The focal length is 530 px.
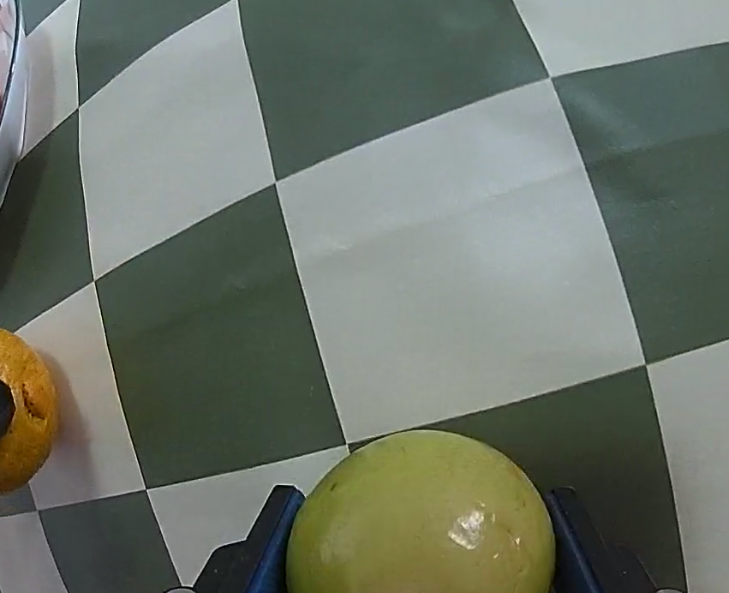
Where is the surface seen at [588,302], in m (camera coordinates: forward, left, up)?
(0.121, -0.055, 0.000)

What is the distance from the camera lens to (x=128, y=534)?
0.566 feet

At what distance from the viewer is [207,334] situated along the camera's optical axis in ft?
0.52

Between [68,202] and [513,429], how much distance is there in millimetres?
184

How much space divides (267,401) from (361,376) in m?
0.03

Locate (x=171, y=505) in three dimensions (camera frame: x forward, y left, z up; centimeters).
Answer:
(16.4, 6.8, -7.0)

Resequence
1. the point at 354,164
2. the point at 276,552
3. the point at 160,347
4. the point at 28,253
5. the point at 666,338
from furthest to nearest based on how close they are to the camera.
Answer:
the point at 28,253, the point at 160,347, the point at 354,164, the point at 666,338, the point at 276,552

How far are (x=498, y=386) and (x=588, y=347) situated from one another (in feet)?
0.08

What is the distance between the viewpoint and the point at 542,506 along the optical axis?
0.310 feet

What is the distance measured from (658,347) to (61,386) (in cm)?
20.8

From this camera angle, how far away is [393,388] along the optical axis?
138 millimetres

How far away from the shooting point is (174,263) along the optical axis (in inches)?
6.51

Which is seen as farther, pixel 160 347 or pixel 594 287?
pixel 160 347

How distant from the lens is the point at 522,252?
0.418 feet

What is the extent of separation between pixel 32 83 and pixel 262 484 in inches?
8.53

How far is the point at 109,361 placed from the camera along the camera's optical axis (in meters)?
0.17

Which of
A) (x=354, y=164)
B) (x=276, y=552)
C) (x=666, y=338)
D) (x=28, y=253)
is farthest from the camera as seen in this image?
(x=28, y=253)

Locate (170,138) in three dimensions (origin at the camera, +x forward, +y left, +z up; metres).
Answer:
(0.169, 0.068, 0.056)

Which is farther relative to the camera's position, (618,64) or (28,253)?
(28,253)

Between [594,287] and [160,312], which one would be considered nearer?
[594,287]

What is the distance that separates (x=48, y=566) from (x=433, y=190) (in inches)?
9.25

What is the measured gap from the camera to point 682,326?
11.3 centimetres

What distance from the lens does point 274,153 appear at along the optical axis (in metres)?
0.15
